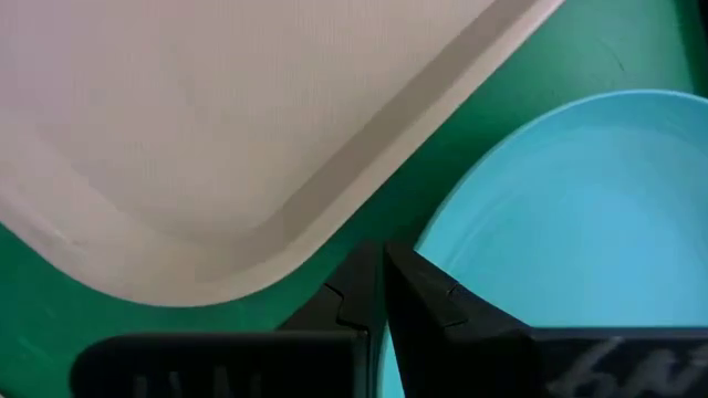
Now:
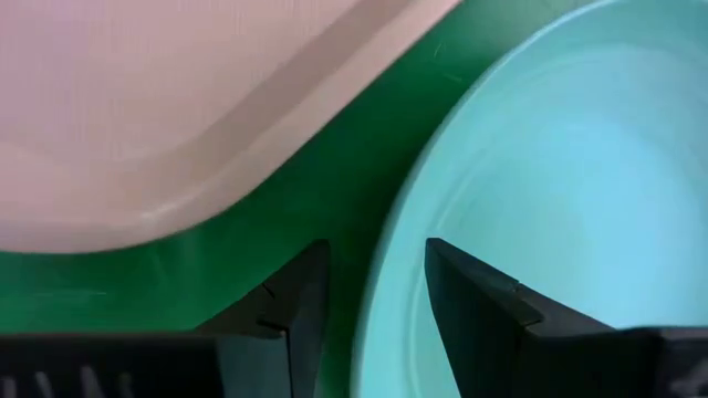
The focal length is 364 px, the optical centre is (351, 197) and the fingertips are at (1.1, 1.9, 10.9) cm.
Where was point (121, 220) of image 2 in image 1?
[240, 274]
